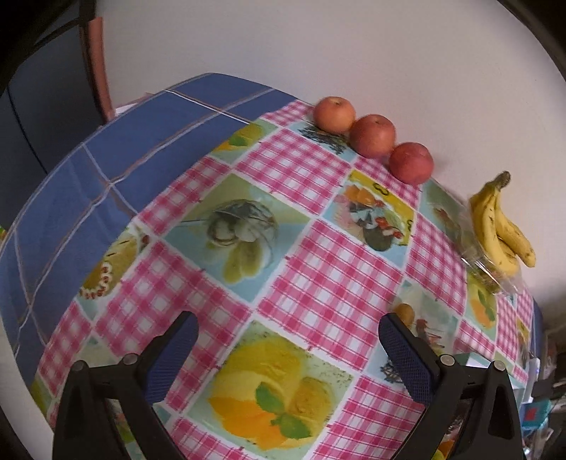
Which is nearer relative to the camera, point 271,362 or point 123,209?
point 271,362

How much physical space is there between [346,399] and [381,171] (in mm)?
321

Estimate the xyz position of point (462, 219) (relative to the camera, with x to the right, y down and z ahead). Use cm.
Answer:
(28.0, -4.7, 26.1)

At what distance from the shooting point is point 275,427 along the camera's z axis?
14.3 cm

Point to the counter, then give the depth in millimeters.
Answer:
(318,269), 217 millimeters

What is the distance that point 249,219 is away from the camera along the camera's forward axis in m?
0.23

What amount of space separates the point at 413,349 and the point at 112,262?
0.854 ft

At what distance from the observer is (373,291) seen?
216mm

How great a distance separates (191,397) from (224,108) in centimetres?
41.8

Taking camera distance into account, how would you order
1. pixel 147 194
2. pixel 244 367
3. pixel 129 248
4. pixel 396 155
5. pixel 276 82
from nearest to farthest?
pixel 244 367 < pixel 129 248 < pixel 147 194 < pixel 396 155 < pixel 276 82

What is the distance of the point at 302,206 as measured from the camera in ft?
0.80

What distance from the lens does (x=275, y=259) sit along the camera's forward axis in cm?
21.3

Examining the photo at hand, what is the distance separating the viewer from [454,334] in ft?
0.68

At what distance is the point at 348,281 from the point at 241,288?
10.8 centimetres

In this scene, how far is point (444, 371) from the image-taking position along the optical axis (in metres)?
0.06

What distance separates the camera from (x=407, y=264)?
23.6 centimetres

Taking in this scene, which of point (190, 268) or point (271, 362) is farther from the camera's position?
point (190, 268)

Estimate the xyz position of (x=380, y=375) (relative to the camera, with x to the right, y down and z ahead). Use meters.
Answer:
(0.094, 0.128, 0.179)
